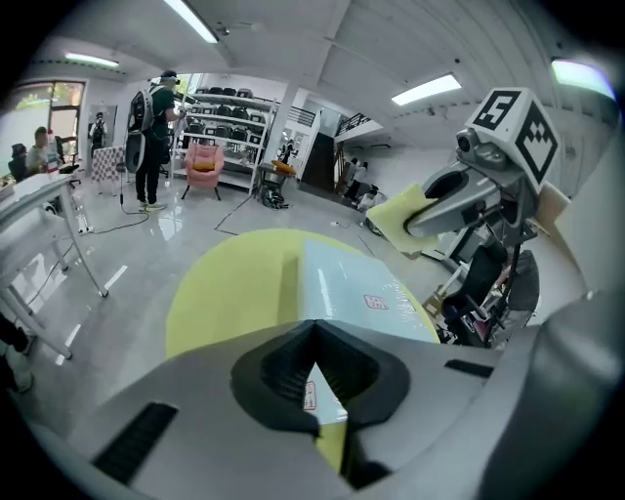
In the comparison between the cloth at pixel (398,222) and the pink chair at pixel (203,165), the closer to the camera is the cloth.
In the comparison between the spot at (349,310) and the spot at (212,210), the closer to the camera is the spot at (349,310).
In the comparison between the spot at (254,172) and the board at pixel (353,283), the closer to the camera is the board at pixel (353,283).
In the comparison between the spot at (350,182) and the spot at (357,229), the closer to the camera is the spot at (357,229).
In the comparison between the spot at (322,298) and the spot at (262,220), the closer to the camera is the spot at (322,298).
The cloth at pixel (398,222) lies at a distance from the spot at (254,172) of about 10.4 ft.
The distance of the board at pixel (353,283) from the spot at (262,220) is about 6.7 ft.
